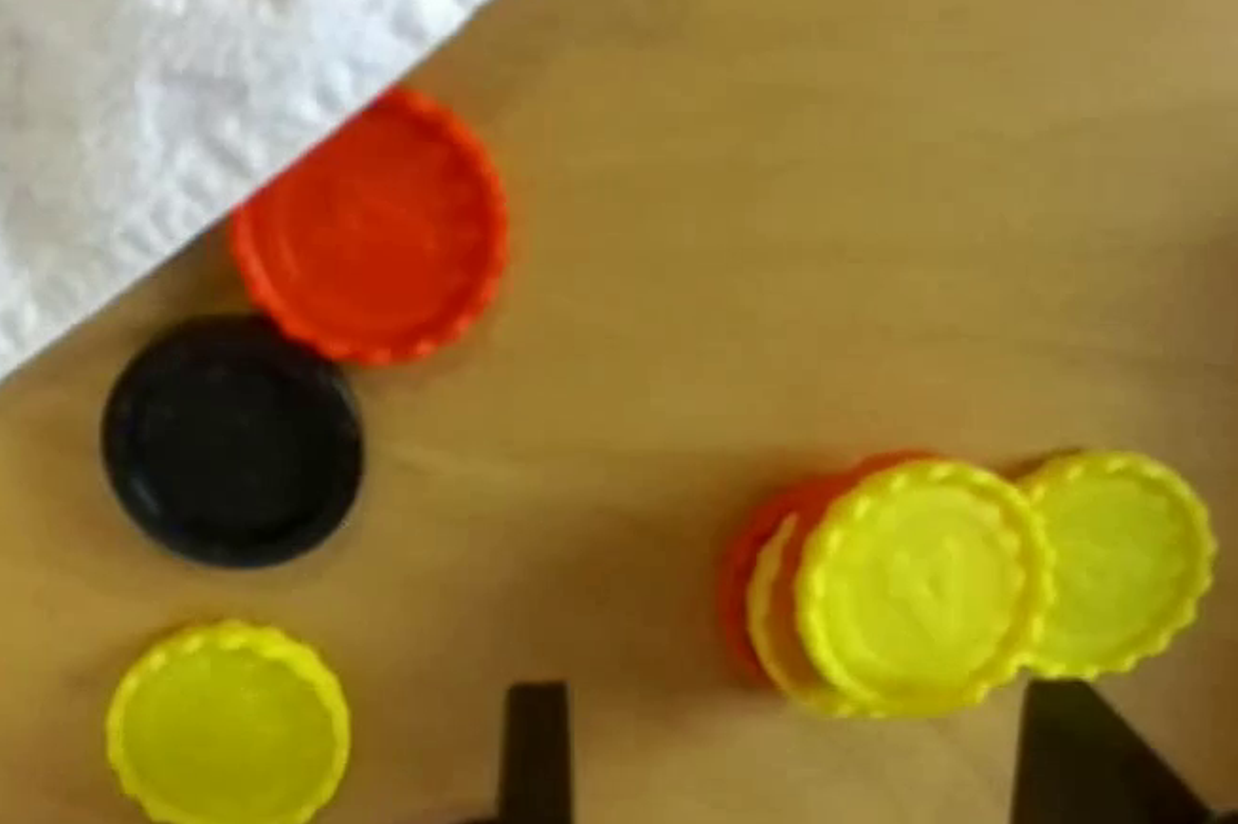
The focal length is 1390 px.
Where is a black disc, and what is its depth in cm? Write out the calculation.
Location: (236, 455)
Endpoints: (123, 371), (343, 517)
Span in pixels = √((343 - 123)² + (517 - 371)²) = 264 px
Real span ≈ 3.1 cm
Distance from the camera = focal length × real span / span in pixels = 1390 × 3.1 / 264 = 16.3 cm
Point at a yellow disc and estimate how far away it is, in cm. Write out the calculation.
Location: (228, 716)
Endpoints: (107, 732), (347, 732)
Span in pixels = 347 - 107 = 240 px
Real span ≈ 3.2 cm
Distance from the camera = focal length × real span / span in pixels = 1390 × 3.2 / 240 = 18.5 cm
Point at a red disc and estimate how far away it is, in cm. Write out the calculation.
Location: (370, 233)
Endpoints: (278, 325), (488, 163)
Span in pixels = √((488 - 278)² + (325 - 163)²) = 265 px
Real span ≈ 3.1 cm
Distance from the camera = focal length × real span / span in pixels = 1390 × 3.1 / 265 = 16.3 cm
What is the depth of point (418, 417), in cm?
17.5
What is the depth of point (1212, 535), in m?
0.19
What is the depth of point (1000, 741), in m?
0.20
